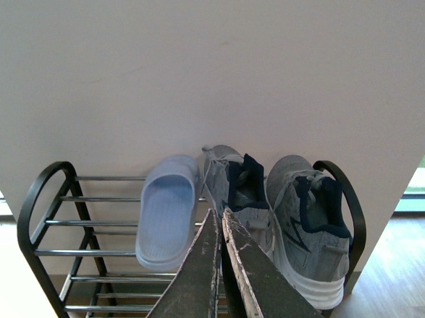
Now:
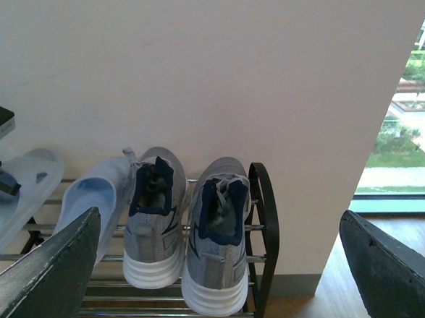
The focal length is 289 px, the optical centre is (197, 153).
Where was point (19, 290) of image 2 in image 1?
on the gripper
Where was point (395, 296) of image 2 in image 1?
on the gripper
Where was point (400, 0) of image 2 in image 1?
[408, 4]
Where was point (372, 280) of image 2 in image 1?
on the gripper
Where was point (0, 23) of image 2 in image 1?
out of view
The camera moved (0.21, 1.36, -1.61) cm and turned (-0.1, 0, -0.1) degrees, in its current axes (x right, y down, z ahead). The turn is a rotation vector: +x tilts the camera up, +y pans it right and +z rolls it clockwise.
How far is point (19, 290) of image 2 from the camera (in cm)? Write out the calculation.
In image 1: it moves with the camera, so can't triangulate
Estimated depth ~ 6.2 cm
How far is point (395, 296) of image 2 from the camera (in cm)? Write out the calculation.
In image 1: it moves with the camera, so can't triangulate
Estimated depth ~ 7.5 cm
